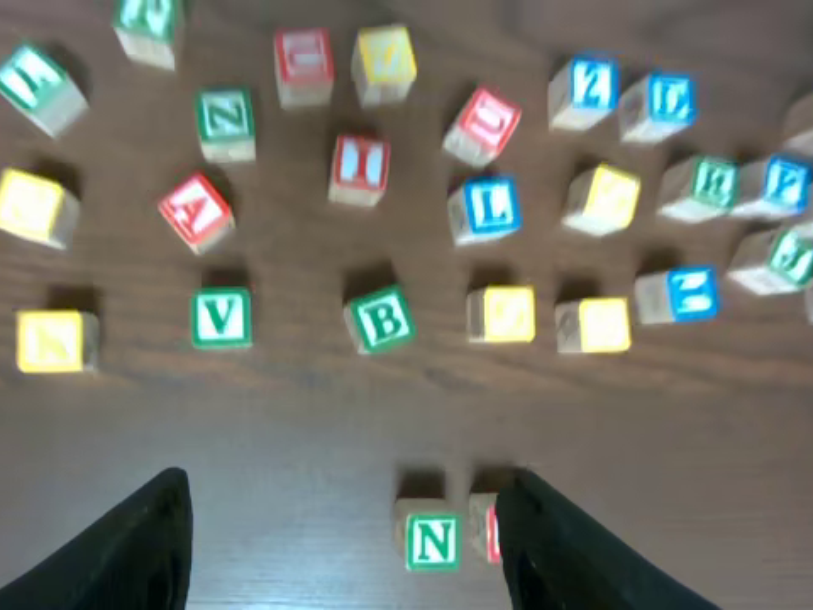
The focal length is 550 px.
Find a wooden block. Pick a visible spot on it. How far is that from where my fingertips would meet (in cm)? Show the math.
Where the fingertips would meet: pixel (335, 500), depth ≈ 9.5 cm
Wooden block: pixel (56, 332), depth ≈ 28.0 cm
Ahead = object depth − fingertip depth = 28.0 − 9.5 = 18.5 cm
Right of the fingertips ≈ -14.4 cm
Down from the fingertips ≈ -2.0 cm
Straight-line distance = √(ahead² + right² + down²) = √(18.5² + (-14.4)² + (-2.0)²) = 23.5 cm
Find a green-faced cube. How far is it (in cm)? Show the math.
Position in the image: (29, 78)
Edge pixels: (19, 110), (61, 68)
Size in the image = √((61 − 19)² + (110 − 68)²) = 59 px
Real size ≈ 3.1 cm
Depth = focal length × real size ÷ size in the image = 550 × 3.1 ÷ 59 = 28.9 cm
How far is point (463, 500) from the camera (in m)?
0.332
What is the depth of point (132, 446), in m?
0.309
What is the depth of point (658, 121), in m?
0.338
